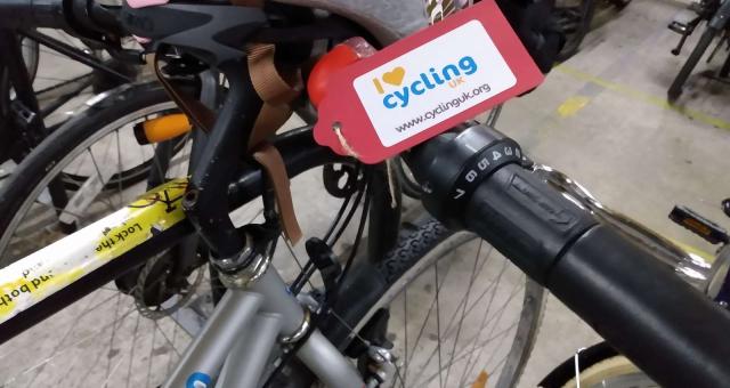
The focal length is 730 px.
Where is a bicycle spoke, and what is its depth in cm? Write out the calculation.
Location: (453, 317)
Edges: (416, 374), (491, 249)
Span in the image = sqrt((491 - 416)^2 + (374 - 249)^2) = 146 px
Real span ≈ 15.2 cm
Depth = focal length * real span / span in the image = 730 * 15.2 / 146 = 76.0 cm
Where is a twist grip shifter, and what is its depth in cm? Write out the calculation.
Location: (496, 196)
Edges: (421, 146), (565, 244)
Span in the image = sqrt((565 - 421)^2 + (244 - 146)^2) = 174 px
Real span ≈ 5.8 cm
Depth = focal length * real span / span in the image = 730 * 5.8 / 174 = 24.3 cm
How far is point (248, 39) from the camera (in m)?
0.251
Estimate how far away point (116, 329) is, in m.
0.723
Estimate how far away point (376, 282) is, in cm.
46.9
